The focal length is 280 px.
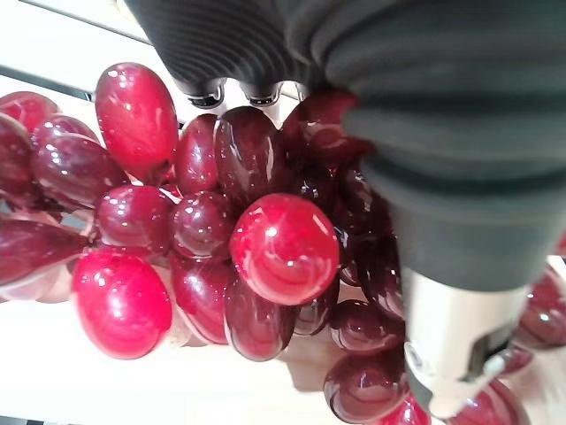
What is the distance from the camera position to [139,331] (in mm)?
91

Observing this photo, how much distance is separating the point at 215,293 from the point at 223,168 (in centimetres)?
4.1

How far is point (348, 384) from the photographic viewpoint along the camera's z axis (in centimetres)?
9.8

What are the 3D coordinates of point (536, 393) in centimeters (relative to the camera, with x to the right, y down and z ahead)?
(8.9, 6.0, 9.8)

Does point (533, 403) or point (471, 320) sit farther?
point (533, 403)

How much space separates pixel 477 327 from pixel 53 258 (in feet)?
0.402

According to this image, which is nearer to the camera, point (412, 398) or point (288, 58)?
point (288, 58)

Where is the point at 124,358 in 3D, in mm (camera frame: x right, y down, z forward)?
(-56, 45, 95)

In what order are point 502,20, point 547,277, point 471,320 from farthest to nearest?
point 547,277 → point 471,320 → point 502,20

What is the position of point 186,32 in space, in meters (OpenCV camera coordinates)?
(-0.024, -0.046, 0.065)

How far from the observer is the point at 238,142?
3.09 inches

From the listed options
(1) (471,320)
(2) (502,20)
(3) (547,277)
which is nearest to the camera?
(2) (502,20)

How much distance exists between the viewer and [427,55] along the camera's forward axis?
42 mm

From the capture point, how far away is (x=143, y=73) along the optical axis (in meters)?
0.092

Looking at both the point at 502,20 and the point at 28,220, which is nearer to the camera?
the point at 502,20

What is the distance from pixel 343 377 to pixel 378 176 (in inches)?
2.98

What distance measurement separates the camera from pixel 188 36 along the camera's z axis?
6.7 cm

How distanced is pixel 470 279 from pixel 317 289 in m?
0.034

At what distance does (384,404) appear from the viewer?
96 millimetres

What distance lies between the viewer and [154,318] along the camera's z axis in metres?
0.093

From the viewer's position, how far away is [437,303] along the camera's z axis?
6.2 centimetres

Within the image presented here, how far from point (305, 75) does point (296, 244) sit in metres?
0.049

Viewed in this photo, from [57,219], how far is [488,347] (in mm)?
132
